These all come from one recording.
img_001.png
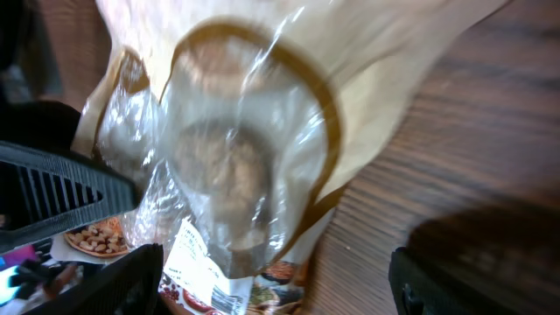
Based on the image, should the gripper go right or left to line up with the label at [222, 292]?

Left.

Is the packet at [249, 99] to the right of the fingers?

Nope.

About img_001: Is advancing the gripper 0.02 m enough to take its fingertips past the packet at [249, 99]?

Nope.

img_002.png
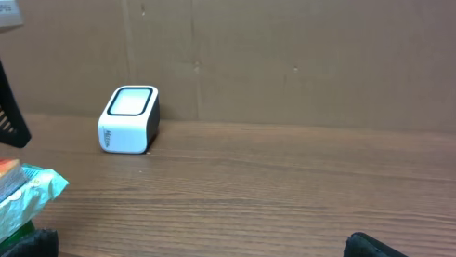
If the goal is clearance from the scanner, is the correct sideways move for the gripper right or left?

Right.

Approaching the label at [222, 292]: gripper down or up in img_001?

Down.

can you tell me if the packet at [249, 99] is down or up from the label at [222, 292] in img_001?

Up.

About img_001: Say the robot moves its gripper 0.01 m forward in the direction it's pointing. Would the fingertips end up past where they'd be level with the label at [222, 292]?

Nope.

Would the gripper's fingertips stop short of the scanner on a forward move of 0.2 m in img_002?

Yep.

